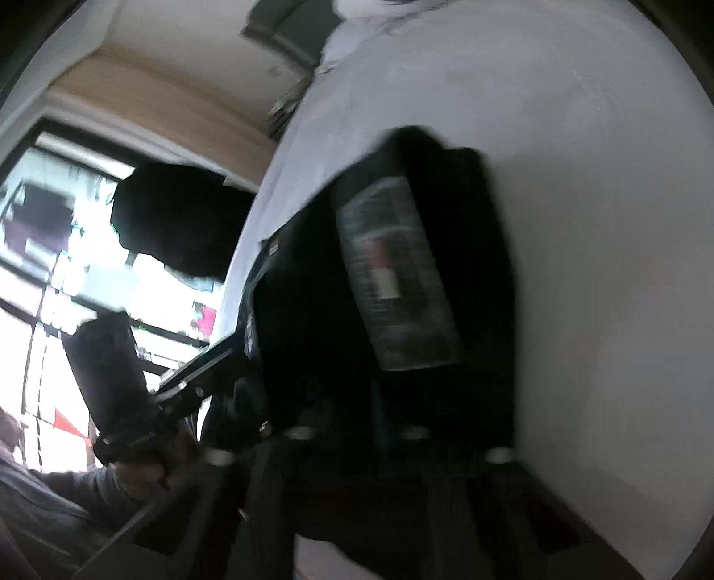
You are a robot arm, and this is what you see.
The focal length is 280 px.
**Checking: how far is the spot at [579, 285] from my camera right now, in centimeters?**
11.0

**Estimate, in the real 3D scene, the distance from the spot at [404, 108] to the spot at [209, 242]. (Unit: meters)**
1.075

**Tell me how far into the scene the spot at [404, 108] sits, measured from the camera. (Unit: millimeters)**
300

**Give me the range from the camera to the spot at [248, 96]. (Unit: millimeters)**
1615

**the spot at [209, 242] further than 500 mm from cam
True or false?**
True

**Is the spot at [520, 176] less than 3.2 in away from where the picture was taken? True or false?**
False

